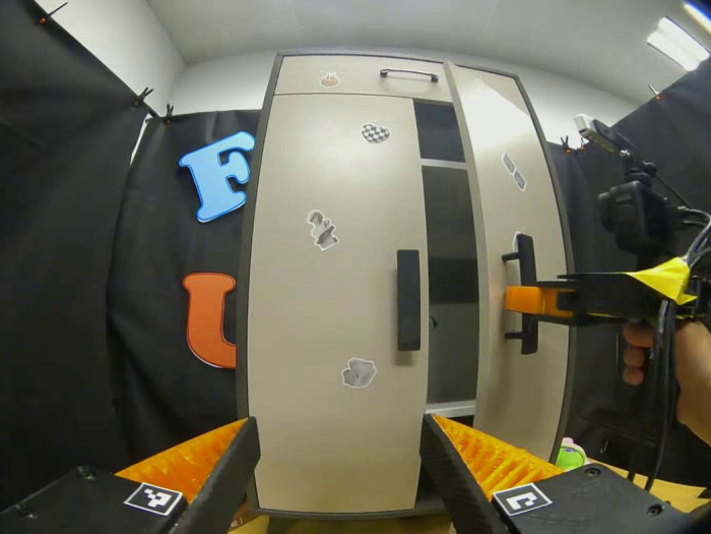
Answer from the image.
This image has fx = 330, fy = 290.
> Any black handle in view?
yes
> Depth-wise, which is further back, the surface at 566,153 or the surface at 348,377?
the surface at 566,153
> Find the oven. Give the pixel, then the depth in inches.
oven not visible
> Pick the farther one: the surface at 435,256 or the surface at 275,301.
the surface at 435,256
